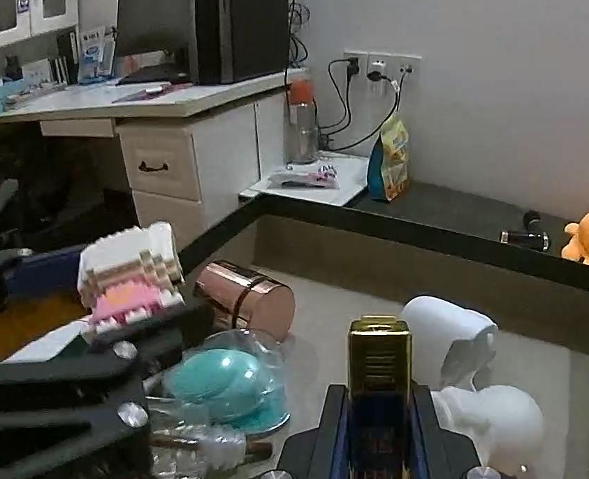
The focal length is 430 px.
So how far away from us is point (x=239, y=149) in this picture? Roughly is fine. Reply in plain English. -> Approximately 46 inches.
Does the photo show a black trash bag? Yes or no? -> no
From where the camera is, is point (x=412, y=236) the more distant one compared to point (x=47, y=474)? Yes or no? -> yes
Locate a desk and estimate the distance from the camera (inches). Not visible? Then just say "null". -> (x=140, y=99), 43 inches
